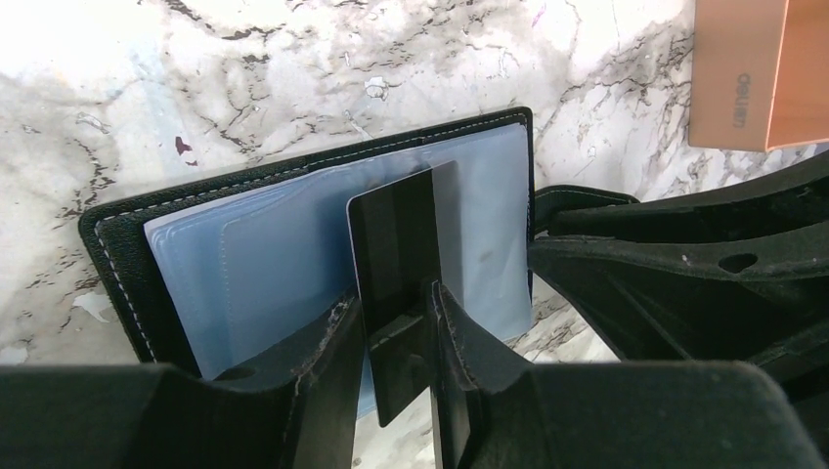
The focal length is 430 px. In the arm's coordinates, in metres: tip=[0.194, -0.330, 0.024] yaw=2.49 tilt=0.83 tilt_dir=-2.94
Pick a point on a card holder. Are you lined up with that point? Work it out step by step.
Card holder: pixel (113, 222)
Spot straight below the gripper: (397, 293)
Error right in the picture ≈ -0.076 m
Error up in the picture ≈ 0.036 m
Picture right, in the arm's axes = (cos(yaw), sin(yaw)) = (cos(2.49), sin(2.49)) = (-0.795, 0.606)
Picture up, in the arm's axes = (-sin(yaw), cos(yaw)) = (-0.606, -0.795)
Move = error right × picture right + error up × picture up = -0.076 × (-0.795, 0.606) + 0.036 × (-0.606, -0.795) = (0.039, -0.075) m
Goal = tip + move = (0.194, -0.330) + (0.039, -0.075) = (0.233, -0.405) m
Length of the move = √(0.039² + (-0.075)²) = 0.085 m
Lined up (within 0.02 m)? 0.085 ≥ 0.02, so no
